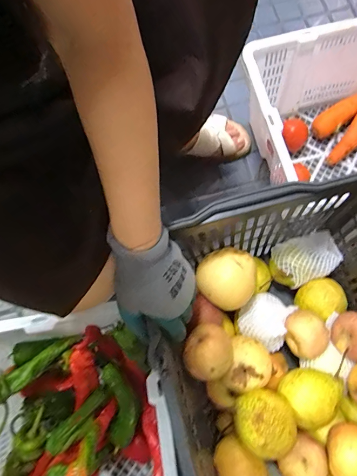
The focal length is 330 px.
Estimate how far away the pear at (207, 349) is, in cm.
42.2
